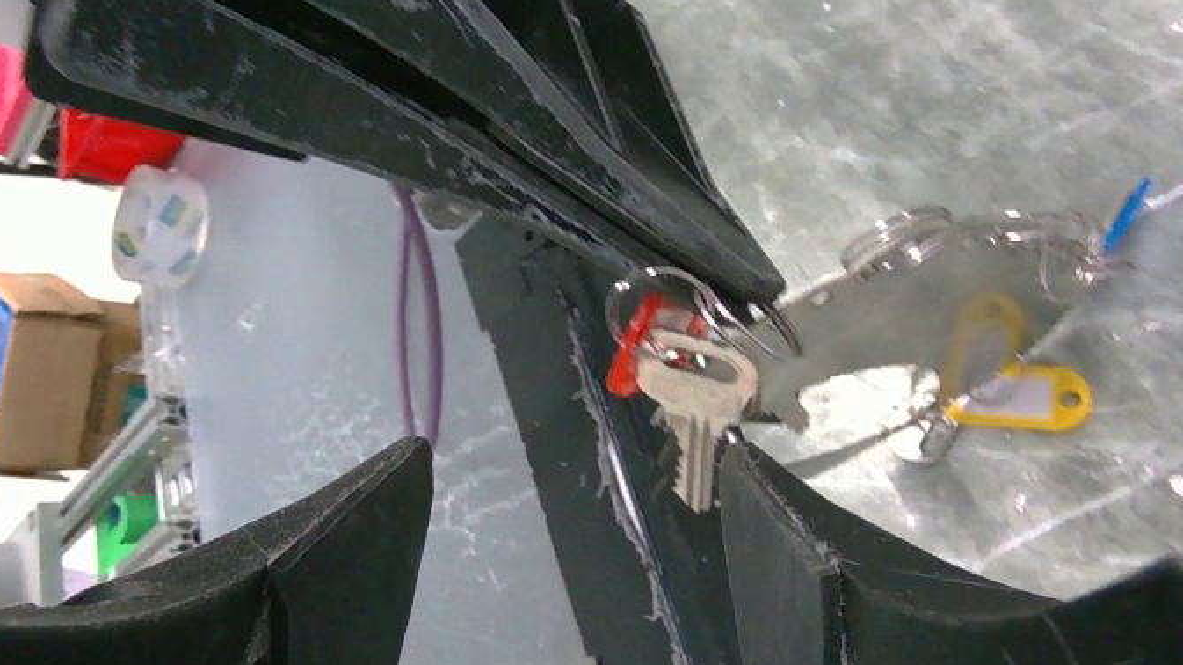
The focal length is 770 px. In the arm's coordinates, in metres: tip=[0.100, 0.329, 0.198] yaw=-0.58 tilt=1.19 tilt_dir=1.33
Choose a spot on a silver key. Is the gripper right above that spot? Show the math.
Silver key: at (703, 393)
Going straight down, the gripper lands at: (909, 480)
Gap right in the image ~ 0.023 m, ignoring height (the point only appears left of the landing spot because of the viewpoint)
Gap up in the image ~ 0.011 m
Image right, in the arm's axes = (cos(yaw), sin(yaw)) = (cos(-0.58), sin(-0.58)) = (0.836, -0.548)
Image up, in the arm's axes = (-sin(yaw), cos(yaw)) = (0.548, 0.836)
Move = gap right * image right + gap up * image up = 0.023 * (0.836, -0.548) + 0.011 * (0.548, 0.836) = (0.025, -0.003) m
Goal = tip + move = (0.100, 0.329) + (0.025, -0.003) = (0.125, 0.326) m
Length of the move = sqrt(0.025**2 + (-0.003)**2) = 0.025 m
Lined up (within 0.02 m)? 0.025 >= 0.02, so no
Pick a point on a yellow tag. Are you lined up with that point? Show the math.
Yellow tag: at (1034, 398)
Going straight down, the gripper lands at: (909, 480)
Gap right in the image ~ 0.045 m
Gap up in the image ~ 0.027 m
Image right, in the arm's axes = (cos(yaw), sin(yaw)) = (cos(-0.58), sin(-0.58)) = (0.836, -0.548)
Image up, in the arm's axes = (-sin(yaw), cos(yaw)) = (0.548, 0.836)
Move = gap right * image right + gap up * image up = 0.045 * (0.836, -0.548) + 0.027 * (0.548, 0.836) = (0.052, -0.002) m
Goal = tip + move = (0.100, 0.329) + (0.052, -0.002) = (0.152, 0.327) m
Length of the move = sqrt(0.052**2 + (-0.002)**2) = 0.052 m
Lined up (within 0.02 m)? 0.052 >= 0.02, so no
